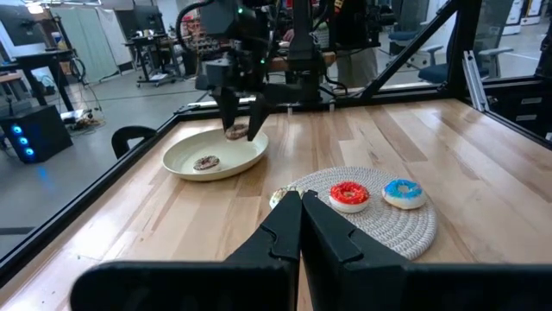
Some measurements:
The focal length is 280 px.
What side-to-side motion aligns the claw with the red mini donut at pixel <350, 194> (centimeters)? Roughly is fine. right 8
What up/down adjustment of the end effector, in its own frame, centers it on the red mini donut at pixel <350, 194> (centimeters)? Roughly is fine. down 11
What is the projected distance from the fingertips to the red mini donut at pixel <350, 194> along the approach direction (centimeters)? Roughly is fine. 23
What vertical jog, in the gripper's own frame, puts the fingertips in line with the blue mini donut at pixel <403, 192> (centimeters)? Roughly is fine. down 11
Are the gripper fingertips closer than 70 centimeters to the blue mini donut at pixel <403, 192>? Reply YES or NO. YES.
